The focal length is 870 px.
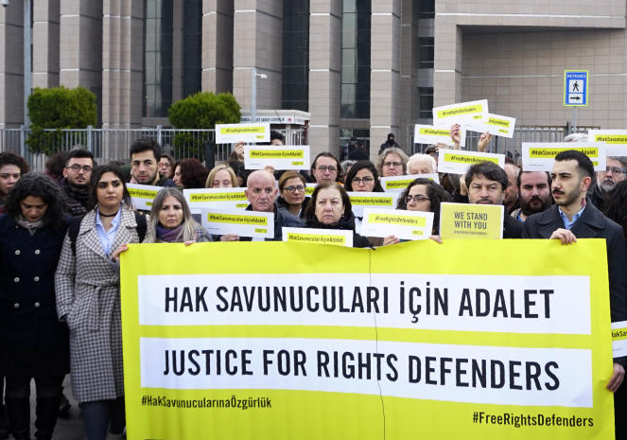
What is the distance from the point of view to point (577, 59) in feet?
127

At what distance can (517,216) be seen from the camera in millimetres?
6861

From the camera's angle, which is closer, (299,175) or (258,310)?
(258,310)

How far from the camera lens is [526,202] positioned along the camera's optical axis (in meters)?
6.66

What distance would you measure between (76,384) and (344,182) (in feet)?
11.9

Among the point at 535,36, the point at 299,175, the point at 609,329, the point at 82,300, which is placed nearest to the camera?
the point at 609,329

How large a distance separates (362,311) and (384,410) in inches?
24.4

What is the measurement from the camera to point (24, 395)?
242 inches

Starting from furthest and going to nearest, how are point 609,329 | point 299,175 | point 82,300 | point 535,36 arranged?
point 535,36 → point 299,175 → point 82,300 → point 609,329

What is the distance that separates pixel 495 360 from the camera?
5104 mm

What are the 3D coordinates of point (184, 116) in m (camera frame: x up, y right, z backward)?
(3.27, -4.07, -27.58)

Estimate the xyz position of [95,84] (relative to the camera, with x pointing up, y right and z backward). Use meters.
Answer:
(6.63, -10.66, -42.80)

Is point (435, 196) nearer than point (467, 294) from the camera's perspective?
No

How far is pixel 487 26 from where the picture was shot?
37534 mm

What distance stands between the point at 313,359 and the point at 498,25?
111 feet

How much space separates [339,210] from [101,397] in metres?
2.07

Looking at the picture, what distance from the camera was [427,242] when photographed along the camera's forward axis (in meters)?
5.30

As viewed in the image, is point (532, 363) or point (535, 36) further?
point (535, 36)

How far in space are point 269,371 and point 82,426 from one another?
2.48 m

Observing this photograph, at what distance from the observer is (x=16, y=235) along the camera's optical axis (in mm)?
6114

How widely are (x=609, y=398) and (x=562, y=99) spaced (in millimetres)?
35944

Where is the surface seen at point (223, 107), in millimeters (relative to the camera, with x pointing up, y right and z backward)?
(3591, -2862, -27705)

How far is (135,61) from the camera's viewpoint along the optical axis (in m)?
42.4
